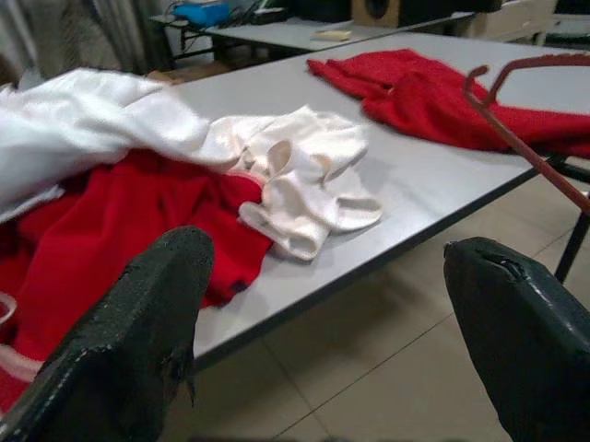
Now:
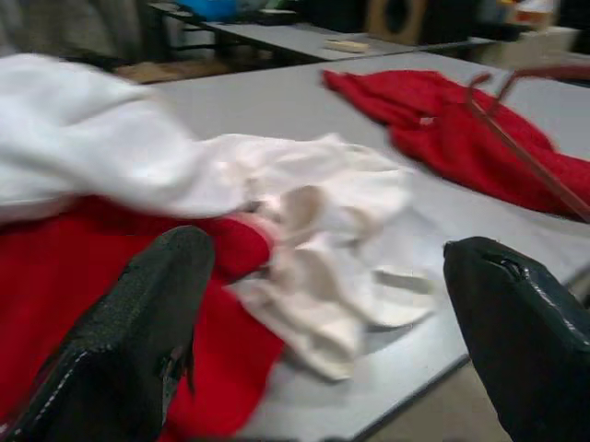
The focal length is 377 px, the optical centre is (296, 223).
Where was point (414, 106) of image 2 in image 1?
[382, 81]
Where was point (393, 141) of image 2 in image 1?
[364, 110]
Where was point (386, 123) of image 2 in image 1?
[361, 98]
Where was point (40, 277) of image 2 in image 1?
[119, 192]
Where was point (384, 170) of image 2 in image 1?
[345, 128]
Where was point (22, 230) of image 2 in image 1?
[105, 168]
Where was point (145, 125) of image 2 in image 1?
[166, 106]
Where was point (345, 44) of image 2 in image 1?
[331, 34]
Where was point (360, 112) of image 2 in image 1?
[340, 92]
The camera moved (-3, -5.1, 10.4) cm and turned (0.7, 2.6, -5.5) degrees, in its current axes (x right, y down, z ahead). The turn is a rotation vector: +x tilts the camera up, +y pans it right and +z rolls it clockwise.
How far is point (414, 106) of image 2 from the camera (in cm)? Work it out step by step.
In image 1: (382, 81)
Lens distortion: small
With the camera's turn undone = (382, 81) rotated by (-0.7, -2.6, 5.5) degrees = (377, 96)
Parallax in x = 377 - 414 = -37 px
Pixels from centre = 377 - 296 = 81 px
Depth = (focal length * move right - pixels from centre * move ahead) / parallax = (377 * (-3) - 81 * 10.4) / (-37) = (-1131 - 842.4) / (-37) = -1973.4 / (-37) = 53.3 cm
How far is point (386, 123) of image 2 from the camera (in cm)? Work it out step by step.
In image 1: (361, 98)
Lens distortion: small
With the camera's turn undone = (361, 98) rotated by (-0.7, -2.6, 5.5) degrees = (355, 110)
Parallax in x = 355 - 386 = -31 px
Pixels from centre = 355 - 296 = 59 px
Depth = (focal length * move right - pixels from centre * move ahead) / parallax = (377 * (-3) - 59 * 10.4) / (-31) = (-1131 - 613.6) / (-31) = -1744.6 / (-31) = 56.3 cm
